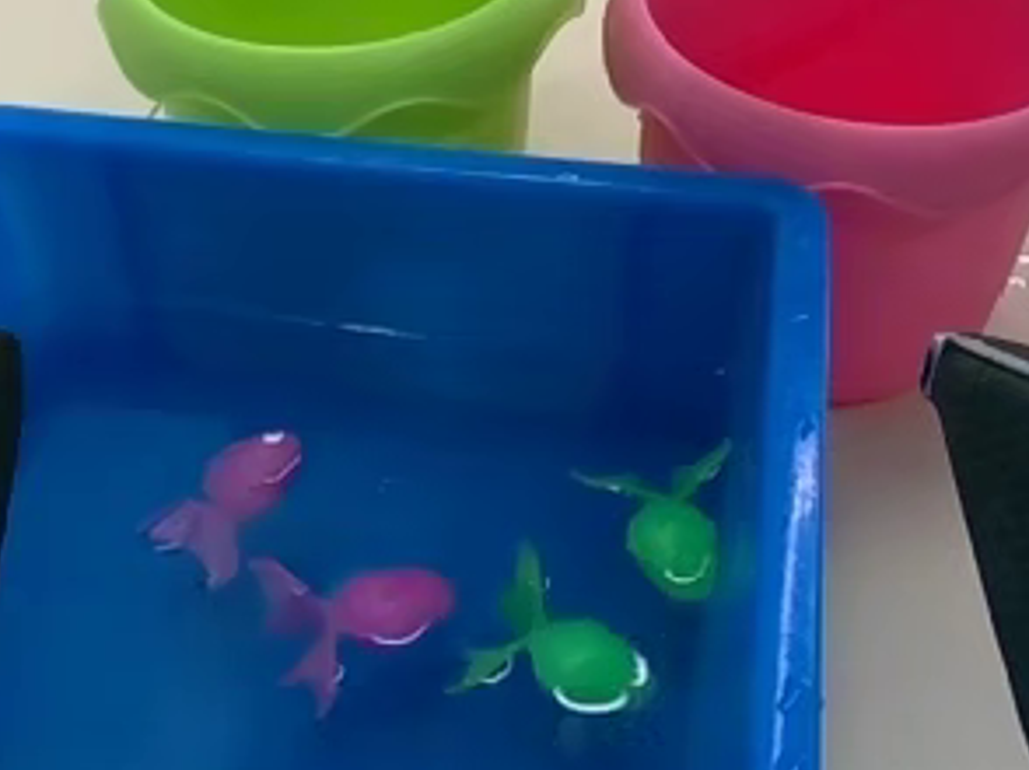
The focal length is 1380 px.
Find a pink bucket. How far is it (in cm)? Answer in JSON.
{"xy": [897, 54], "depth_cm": 37.1}
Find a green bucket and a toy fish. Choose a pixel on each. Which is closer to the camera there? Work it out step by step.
Green bucket: at (320, 19), depth ≈ 40.1 cm
Toy fish: at (243, 481), depth ≈ 32.5 cm
Compare the depths: 32.5 < 40.1
Answer: toy fish
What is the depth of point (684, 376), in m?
0.302
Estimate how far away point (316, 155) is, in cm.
30.0
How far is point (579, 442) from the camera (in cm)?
31.6
